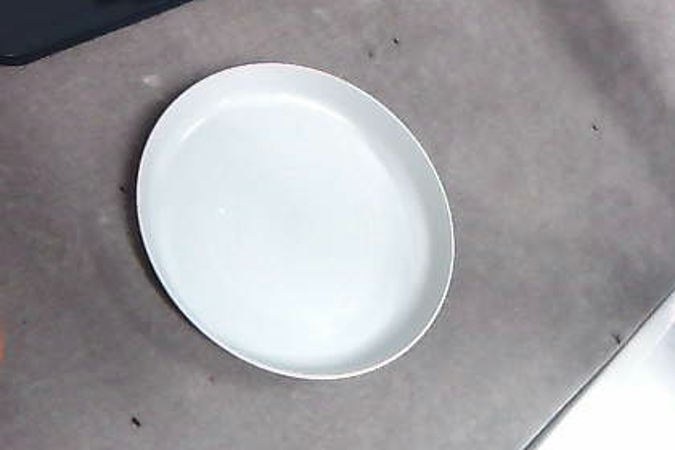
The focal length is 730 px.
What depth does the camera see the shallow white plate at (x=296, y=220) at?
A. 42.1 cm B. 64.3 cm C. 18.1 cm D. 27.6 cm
A. 42.1 cm
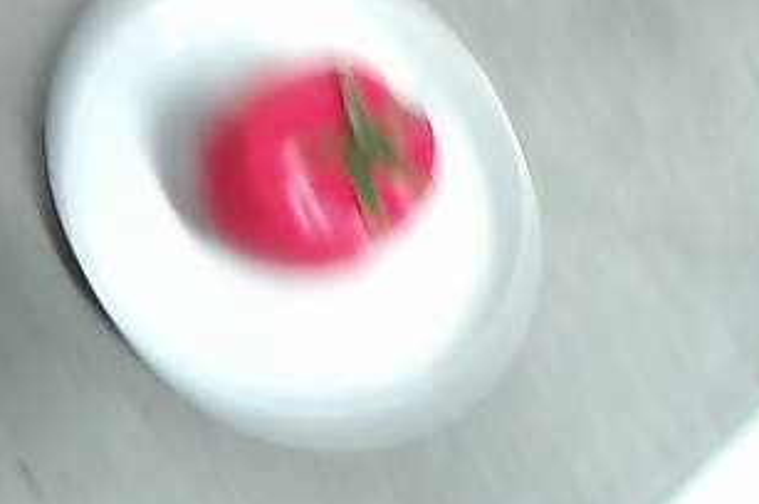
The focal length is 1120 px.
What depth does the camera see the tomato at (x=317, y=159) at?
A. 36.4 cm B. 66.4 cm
A. 36.4 cm
